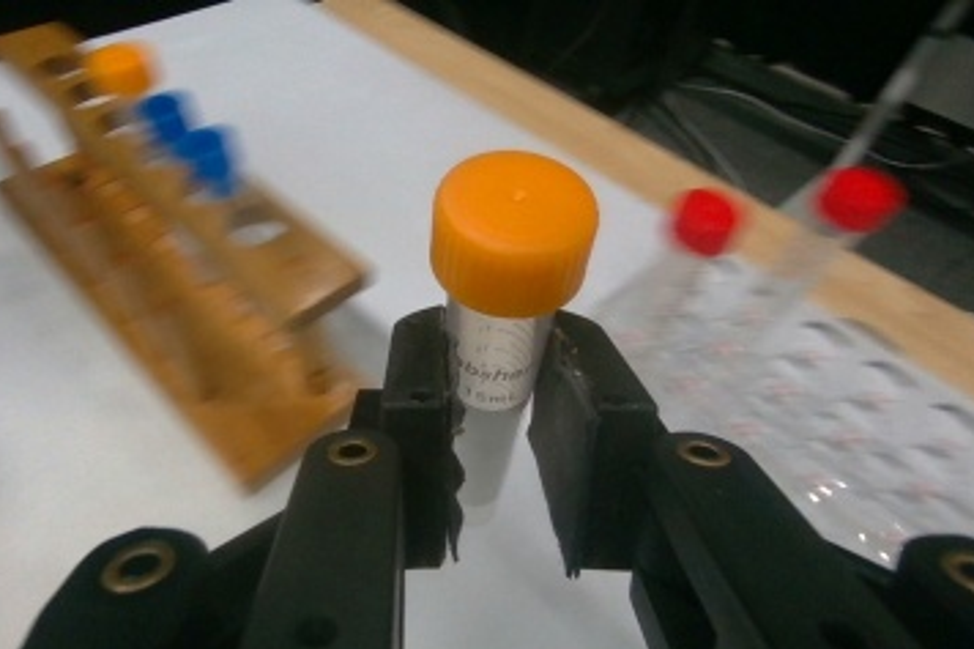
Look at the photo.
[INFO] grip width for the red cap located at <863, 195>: 0.022 meters.
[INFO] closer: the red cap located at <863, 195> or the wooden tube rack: The red cap.
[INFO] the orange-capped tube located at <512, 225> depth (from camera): 0.059 meters.
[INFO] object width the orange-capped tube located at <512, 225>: 0.015 meters.
